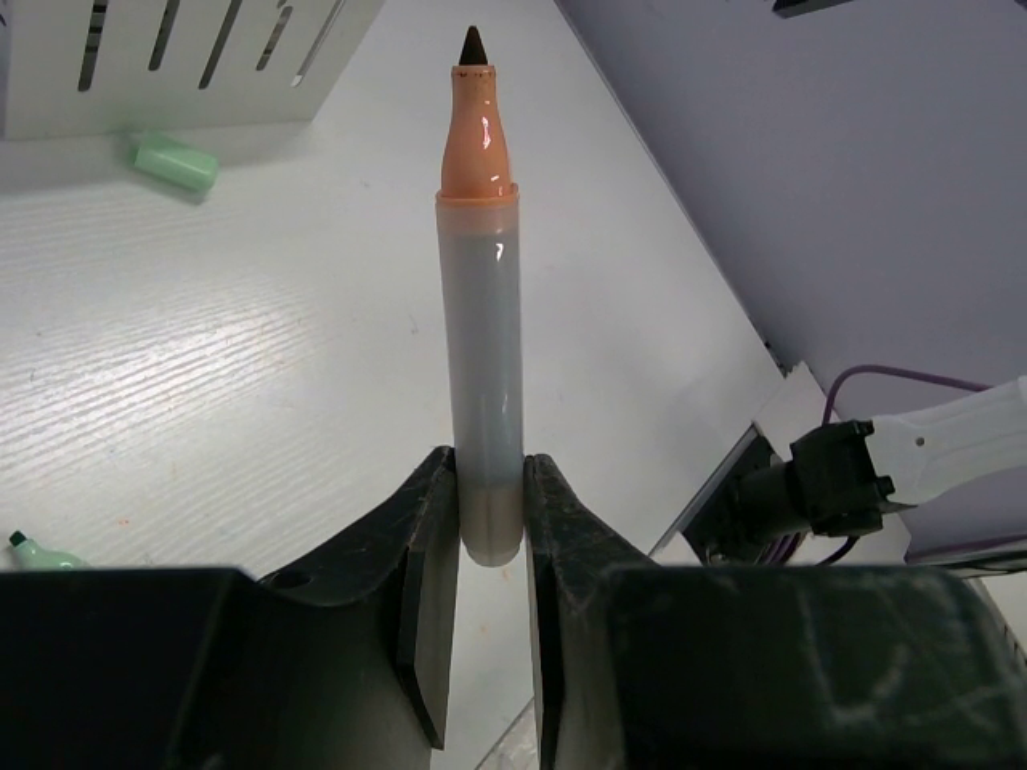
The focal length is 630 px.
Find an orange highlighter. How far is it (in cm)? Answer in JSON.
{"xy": [475, 204], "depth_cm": 10.3}
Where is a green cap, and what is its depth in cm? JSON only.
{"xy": [180, 164], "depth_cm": 34.7}
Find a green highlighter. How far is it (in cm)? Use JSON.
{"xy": [26, 554], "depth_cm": 25.2}
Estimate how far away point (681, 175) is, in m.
0.80
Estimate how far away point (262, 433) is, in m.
0.34
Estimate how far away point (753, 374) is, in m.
0.72
